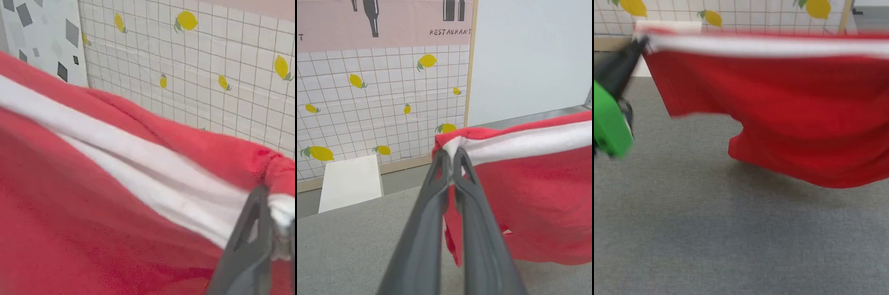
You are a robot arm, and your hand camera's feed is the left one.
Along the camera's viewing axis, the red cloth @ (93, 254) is 19 cm out.
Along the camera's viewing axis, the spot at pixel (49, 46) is 161 cm out.
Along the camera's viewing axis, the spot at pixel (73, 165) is 15 cm out.
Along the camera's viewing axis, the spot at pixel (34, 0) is 156 cm out.
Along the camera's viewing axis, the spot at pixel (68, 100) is 16 cm out.
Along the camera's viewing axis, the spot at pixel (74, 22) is 143 cm out.
